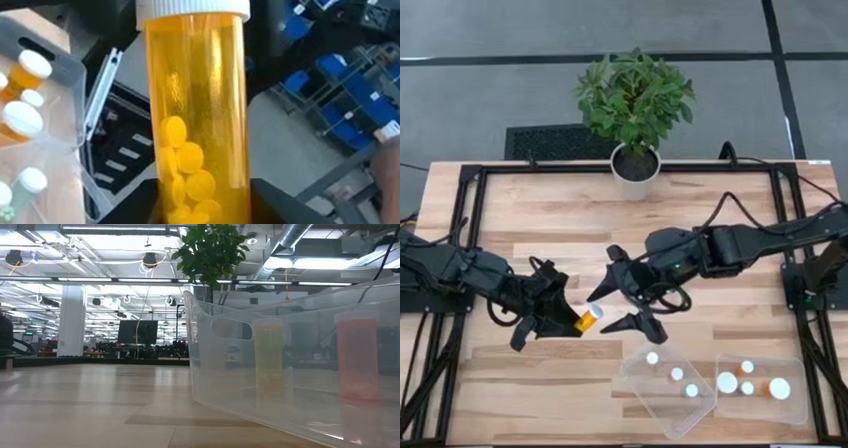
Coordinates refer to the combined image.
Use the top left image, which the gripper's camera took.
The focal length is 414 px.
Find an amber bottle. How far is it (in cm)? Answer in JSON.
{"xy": [196, 122], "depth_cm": 9.7}
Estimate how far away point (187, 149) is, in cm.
9.8
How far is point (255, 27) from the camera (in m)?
0.127
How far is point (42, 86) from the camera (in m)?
0.598
